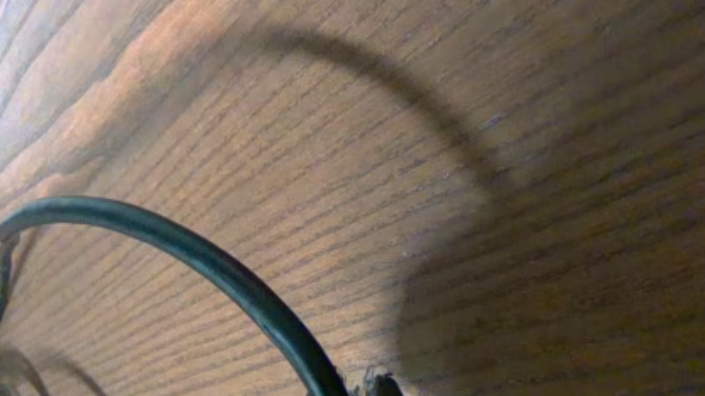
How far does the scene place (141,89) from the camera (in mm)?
154

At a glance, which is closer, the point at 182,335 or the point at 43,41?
the point at 182,335

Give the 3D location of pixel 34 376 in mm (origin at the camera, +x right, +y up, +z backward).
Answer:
(-139, -78, -233)

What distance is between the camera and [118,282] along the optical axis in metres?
0.176

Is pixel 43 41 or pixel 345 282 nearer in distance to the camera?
pixel 345 282

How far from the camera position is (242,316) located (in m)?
0.137

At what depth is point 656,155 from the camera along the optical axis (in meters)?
0.076

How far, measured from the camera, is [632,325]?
0.262 ft

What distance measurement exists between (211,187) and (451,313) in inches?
2.79

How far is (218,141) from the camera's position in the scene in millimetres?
136

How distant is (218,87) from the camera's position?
0.438 ft

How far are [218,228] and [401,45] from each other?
0.222 ft

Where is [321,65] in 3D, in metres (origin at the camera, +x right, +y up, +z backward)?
(-0.006, 0.027, -0.112)

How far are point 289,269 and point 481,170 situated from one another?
5.2 cm

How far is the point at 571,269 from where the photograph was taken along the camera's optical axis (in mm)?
85

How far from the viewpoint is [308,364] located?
0.086 meters

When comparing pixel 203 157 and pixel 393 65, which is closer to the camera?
pixel 393 65

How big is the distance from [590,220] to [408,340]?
0.136 ft

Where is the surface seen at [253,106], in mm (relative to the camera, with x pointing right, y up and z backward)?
(-22, 21, -126)

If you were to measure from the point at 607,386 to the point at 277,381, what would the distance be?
7.6 cm

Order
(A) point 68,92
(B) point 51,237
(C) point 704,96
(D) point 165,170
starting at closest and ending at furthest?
(C) point 704,96 < (D) point 165,170 < (A) point 68,92 < (B) point 51,237

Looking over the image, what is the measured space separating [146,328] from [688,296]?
0.478 ft

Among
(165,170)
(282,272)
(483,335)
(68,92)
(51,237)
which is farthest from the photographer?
(51,237)
